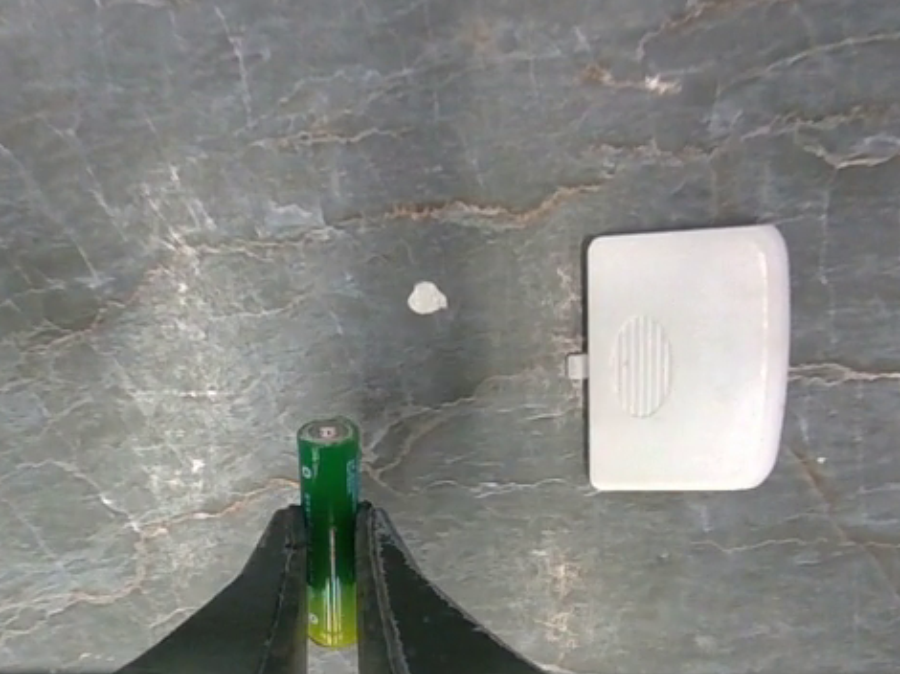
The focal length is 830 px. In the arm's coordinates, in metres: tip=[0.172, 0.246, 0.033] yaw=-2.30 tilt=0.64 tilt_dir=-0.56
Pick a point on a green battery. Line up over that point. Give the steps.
Green battery: pixel (326, 439)
Going straight down, the gripper lands at: (350, 486)
Gap right in the picture ≈ 0.000 m
Gap up in the picture ≈ 0.018 m
Picture right, in the arm's axes = (cos(yaw), sin(yaw)) = (cos(-2.30), sin(-2.30)) = (-0.666, -0.746)
Picture up, in the arm's axes = (-sin(yaw), cos(yaw)) = (0.746, -0.666)
Move = gap right × picture right + gap up × picture up = 0.000 × (-0.666, -0.746) + 0.018 × (0.746, -0.666) = (0.013, -0.012) m
Goal = tip + move = (0.172, 0.246) + (0.013, -0.012) = (0.185, 0.234) m
Length of the move = √(0.013² + (-0.012)²) = 0.018 m
Lined up already (within 0.02 m)? 0.018 < 0.02, so yes
